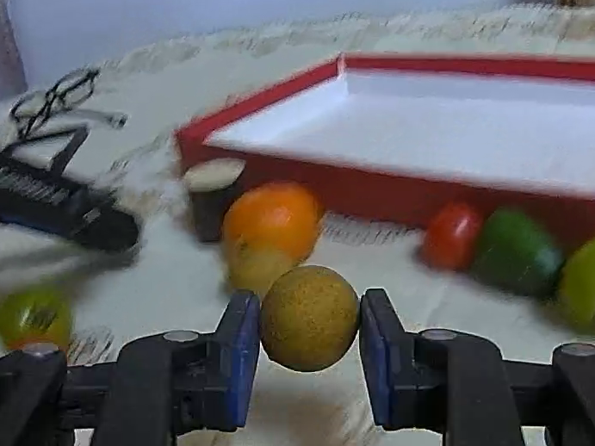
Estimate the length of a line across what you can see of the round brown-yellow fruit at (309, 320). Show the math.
True size ≈ 2.2 cm
Endpoints: (309, 266), (309, 370)
Apparent size = 370 - 266 = 104 px
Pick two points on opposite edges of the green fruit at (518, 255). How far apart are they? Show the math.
True size ≈ 3.0 cm
Endpoints: (506, 290), (531, 218)
Apparent size = sqrt((531 - 506)^2 + (290 - 218)^2) = 76 px
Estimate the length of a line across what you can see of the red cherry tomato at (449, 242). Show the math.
True size ≈ 2.9 cm
Endpoints: (441, 268), (462, 203)
Apparent size = sqrt((462 - 441)^2 + (268 - 203)^2) = 68 px
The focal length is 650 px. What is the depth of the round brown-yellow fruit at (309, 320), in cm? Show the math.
Depth = focal length * true size / apparent size = 650 * 2.2 / 104 = 13.8 cm
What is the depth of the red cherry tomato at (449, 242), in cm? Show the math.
Depth = focal length * true size / apparent size = 650 * 2.9 / 68 = 27.7 cm
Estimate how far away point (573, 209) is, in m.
0.237
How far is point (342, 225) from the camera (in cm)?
32.2
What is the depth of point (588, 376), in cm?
7.9
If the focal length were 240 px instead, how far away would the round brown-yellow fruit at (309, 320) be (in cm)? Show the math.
Depth = focal length * true size / apparent size = 240 * 2.2 / 104 = 5.1 cm
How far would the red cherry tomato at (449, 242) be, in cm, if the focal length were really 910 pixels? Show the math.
Depth = focal length * true size / apparent size = 910 * 2.9 / 68 = 38.8 cm
